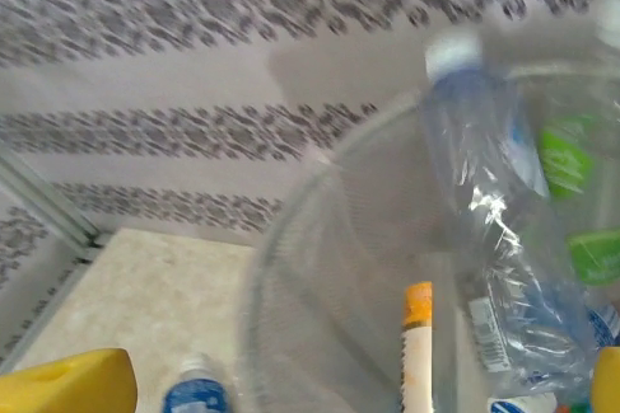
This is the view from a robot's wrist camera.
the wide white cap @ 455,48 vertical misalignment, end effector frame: 2.0 cm up
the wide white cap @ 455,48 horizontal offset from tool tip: 5.2 cm right
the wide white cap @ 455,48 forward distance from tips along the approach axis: 21.0 cm
